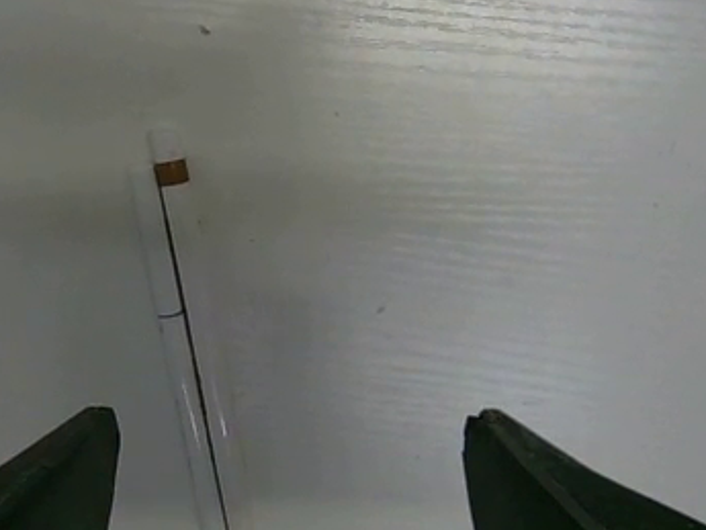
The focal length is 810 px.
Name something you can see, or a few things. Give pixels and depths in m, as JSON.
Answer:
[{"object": "thin stick", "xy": [187, 357], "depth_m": 0.217}]

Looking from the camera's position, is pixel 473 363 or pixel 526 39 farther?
pixel 473 363

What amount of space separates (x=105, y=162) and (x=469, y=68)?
0.09m

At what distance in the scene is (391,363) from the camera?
8.79 inches

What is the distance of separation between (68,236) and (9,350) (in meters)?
0.04

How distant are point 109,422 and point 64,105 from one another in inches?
3.74

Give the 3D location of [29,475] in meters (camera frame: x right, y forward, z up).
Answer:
(-0.042, 0.102, -0.028)

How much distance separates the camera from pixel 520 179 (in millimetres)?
213

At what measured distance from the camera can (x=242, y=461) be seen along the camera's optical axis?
22.7cm

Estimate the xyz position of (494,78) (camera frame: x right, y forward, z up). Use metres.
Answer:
(0.035, 0.206, 0.046)

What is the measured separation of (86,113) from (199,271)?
49 mm

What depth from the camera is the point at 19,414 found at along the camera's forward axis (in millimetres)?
217

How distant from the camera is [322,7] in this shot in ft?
0.65

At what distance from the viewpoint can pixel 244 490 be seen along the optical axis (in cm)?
22.9

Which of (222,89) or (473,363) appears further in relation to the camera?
(473,363)

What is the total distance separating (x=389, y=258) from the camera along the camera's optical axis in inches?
8.48

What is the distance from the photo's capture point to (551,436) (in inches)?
9.20
